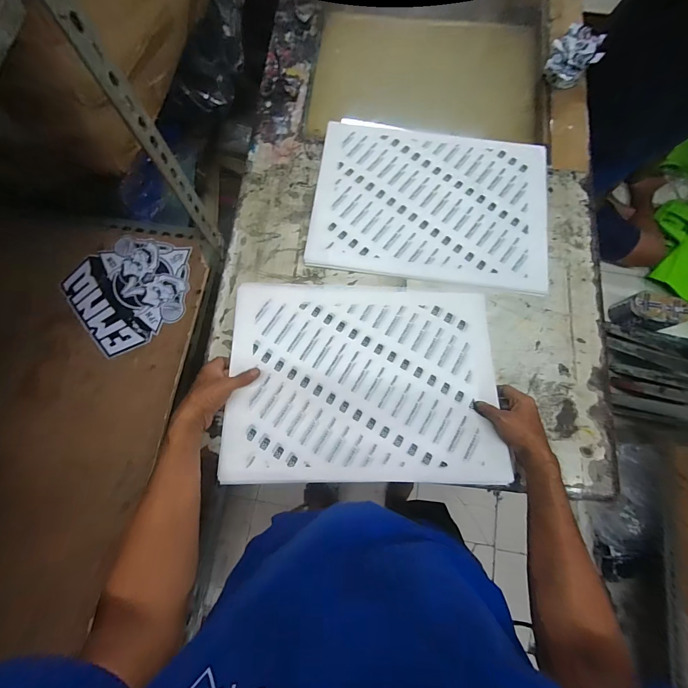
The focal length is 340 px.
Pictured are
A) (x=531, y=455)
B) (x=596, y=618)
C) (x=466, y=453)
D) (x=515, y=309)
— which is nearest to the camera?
(x=596, y=618)

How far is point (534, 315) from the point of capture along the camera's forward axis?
0.608 meters

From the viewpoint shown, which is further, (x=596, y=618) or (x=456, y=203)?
(x=456, y=203)

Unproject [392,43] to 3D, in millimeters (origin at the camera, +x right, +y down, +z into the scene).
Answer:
(116, -716, 803)

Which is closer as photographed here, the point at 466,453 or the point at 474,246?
the point at 466,453

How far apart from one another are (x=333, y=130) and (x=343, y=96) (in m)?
0.196

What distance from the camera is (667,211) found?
133.0 cm

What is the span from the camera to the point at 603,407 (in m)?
0.566

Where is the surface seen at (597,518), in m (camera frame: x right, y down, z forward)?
(0.868, 0.597, 1.152)

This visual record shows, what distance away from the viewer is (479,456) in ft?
1.717

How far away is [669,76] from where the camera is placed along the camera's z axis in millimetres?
971

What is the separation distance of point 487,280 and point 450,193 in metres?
0.186

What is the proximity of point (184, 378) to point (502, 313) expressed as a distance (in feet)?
1.873

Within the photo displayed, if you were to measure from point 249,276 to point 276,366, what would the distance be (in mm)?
185

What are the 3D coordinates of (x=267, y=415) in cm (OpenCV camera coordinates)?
(-12.5, 11.6, 55.1)

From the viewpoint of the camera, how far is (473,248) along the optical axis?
625 millimetres

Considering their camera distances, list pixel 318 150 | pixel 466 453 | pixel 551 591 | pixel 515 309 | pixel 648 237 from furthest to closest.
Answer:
pixel 648 237, pixel 318 150, pixel 515 309, pixel 466 453, pixel 551 591

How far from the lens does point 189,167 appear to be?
0.836 meters

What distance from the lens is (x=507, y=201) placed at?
64.7 cm

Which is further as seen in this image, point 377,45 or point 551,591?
point 377,45

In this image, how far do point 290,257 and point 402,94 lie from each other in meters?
0.544

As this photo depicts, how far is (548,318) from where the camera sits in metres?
0.606

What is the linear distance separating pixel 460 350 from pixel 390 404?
15.8 cm
